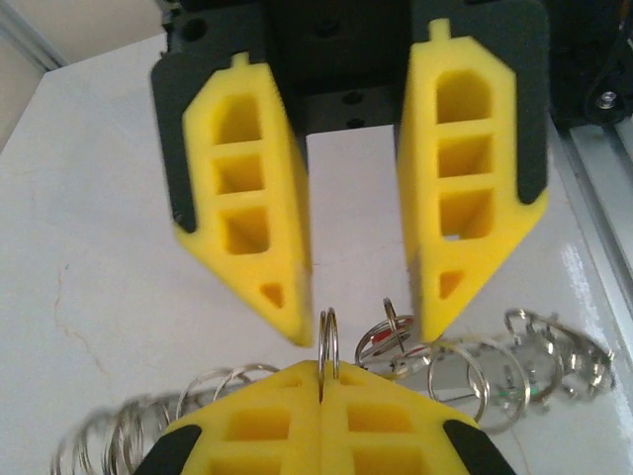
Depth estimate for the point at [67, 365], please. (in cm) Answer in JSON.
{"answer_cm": 34.8}
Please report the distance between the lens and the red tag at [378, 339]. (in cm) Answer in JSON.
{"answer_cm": 27.0}
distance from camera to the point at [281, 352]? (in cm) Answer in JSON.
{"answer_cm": 29.2}
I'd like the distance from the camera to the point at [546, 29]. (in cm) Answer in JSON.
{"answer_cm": 7.5}
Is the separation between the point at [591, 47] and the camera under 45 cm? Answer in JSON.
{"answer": true}
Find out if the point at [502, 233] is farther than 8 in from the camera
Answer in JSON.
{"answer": false}
